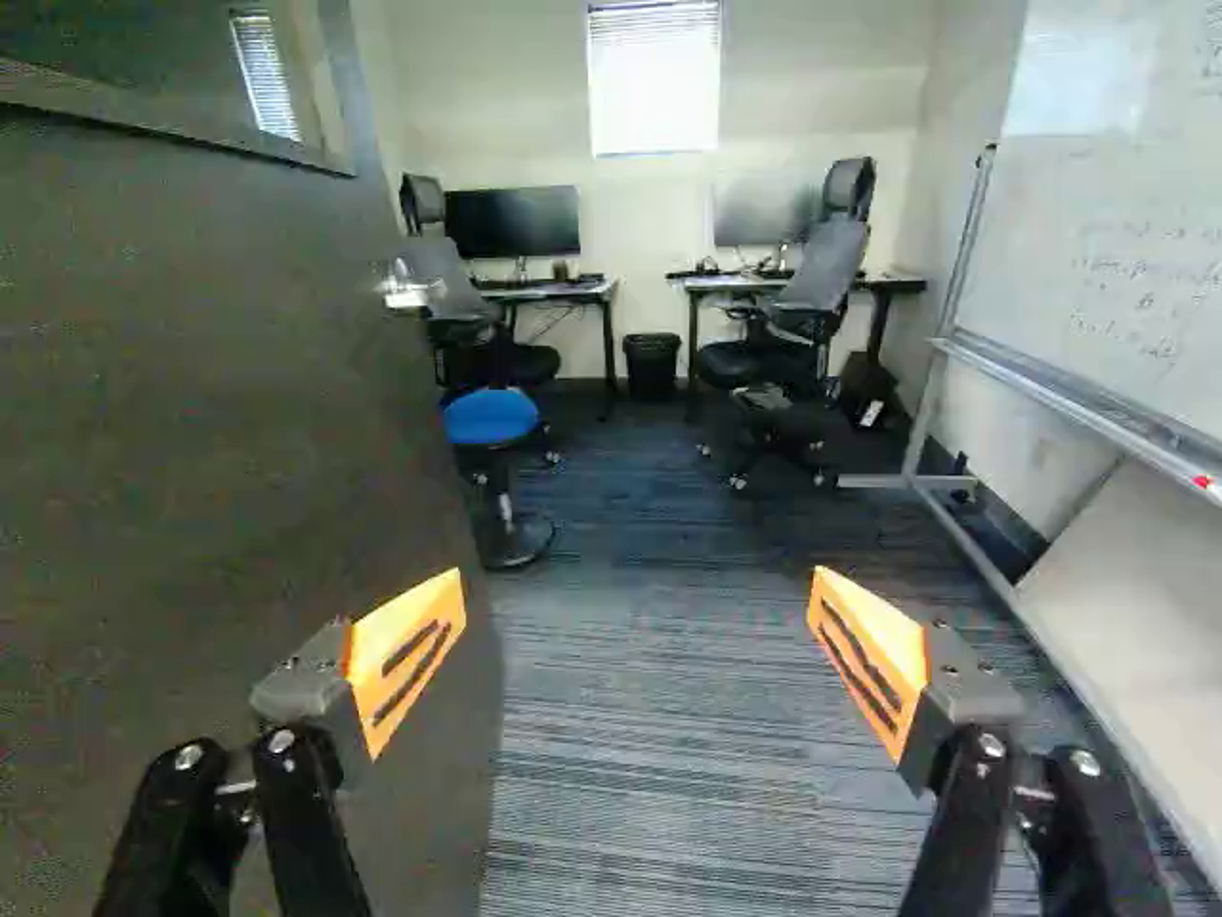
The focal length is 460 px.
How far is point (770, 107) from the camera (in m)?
2.454
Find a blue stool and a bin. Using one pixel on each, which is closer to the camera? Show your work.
Blue stool: pixel (485, 421), depth ≈ 140.9 cm
Bin: pixel (652, 354), depth ≈ 292.8 cm
Depths: 140.9 < 292.8
Closer to the camera: blue stool
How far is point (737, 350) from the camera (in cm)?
208.2
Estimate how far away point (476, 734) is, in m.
0.935
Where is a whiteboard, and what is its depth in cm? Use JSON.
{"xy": [1096, 258], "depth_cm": 98.3}
